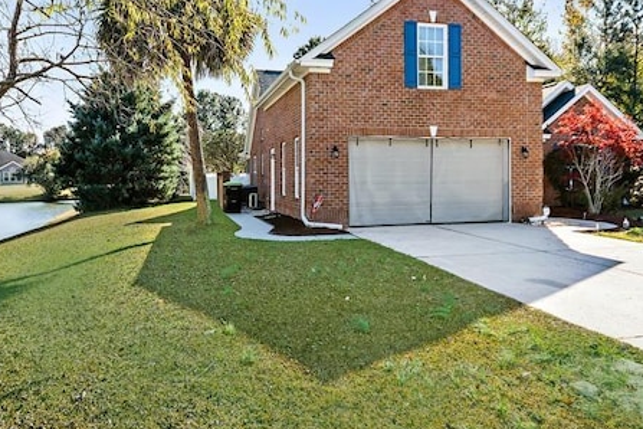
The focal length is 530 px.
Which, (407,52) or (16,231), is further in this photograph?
(16,231)

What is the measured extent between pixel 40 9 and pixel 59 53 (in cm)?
235

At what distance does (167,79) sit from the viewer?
6.19 m

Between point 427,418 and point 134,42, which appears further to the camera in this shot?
point 134,42

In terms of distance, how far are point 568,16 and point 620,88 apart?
6.46m

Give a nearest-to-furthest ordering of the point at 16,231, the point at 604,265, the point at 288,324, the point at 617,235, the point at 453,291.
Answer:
the point at 288,324, the point at 453,291, the point at 604,265, the point at 617,235, the point at 16,231

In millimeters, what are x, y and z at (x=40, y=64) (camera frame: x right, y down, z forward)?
(-3813, -2044, 7190)

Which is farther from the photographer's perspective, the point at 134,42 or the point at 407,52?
the point at 407,52

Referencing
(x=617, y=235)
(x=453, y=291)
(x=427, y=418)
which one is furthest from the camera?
(x=617, y=235)

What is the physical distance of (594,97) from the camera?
60.1ft

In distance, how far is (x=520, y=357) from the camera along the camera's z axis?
425 cm

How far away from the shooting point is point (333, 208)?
42.2 ft

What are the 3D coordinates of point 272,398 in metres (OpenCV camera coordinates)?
(-0.34, 1.29, 3.69)

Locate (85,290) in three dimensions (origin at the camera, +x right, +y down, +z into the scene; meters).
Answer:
(-3.28, 1.05, 7.34)

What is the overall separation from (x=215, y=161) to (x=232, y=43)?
140 feet

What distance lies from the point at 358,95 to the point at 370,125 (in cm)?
78

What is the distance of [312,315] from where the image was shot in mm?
5525

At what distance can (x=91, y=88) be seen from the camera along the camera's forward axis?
6987 millimetres

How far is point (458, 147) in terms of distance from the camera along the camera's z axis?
13731 millimetres

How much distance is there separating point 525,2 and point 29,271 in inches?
1429

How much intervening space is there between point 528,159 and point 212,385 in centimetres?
1226

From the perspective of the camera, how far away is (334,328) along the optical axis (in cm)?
509

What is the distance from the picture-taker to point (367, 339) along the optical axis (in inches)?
188
